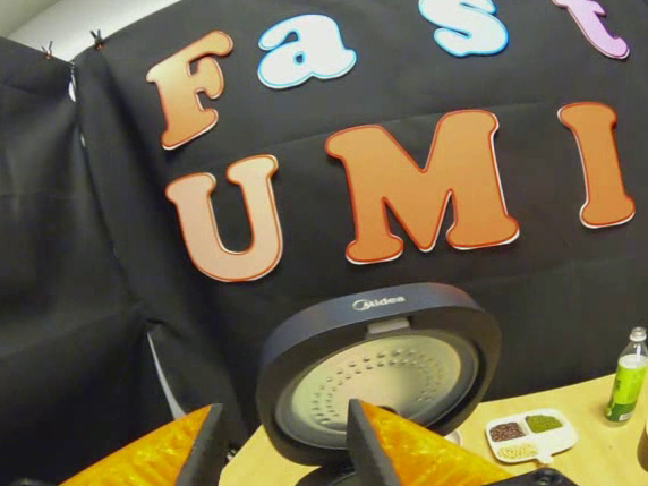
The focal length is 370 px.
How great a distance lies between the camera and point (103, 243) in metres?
0.937

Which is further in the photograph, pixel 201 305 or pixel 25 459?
pixel 201 305

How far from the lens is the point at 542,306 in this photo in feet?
2.195

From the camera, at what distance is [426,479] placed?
83 millimetres

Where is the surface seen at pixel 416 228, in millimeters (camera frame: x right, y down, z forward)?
(188, -34, 717)

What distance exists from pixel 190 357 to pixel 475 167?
99.3 centimetres

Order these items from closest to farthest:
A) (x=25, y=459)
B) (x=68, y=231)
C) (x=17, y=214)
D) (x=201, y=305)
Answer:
(x=25, y=459), (x=17, y=214), (x=68, y=231), (x=201, y=305)

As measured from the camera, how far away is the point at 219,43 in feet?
2.659

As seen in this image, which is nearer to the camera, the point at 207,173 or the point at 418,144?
the point at 418,144

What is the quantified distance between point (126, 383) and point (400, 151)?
100.1 cm

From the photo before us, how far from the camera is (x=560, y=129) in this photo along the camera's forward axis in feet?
2.024

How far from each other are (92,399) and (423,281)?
0.876 metres

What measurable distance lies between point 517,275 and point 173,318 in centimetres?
94.0

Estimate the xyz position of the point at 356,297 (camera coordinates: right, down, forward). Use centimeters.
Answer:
(2.5, 4.7, 27.1)

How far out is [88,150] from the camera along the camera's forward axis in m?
0.929

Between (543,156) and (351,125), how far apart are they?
0.420m

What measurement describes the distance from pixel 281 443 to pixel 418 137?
65.7cm

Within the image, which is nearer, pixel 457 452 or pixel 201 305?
pixel 457 452

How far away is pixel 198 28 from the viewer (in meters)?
0.823

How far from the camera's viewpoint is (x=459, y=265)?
2.320ft

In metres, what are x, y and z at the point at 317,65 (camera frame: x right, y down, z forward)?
(-0.001, -0.468, 0.748)

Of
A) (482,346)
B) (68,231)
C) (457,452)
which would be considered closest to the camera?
(457,452)

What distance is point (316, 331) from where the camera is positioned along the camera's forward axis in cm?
25.7
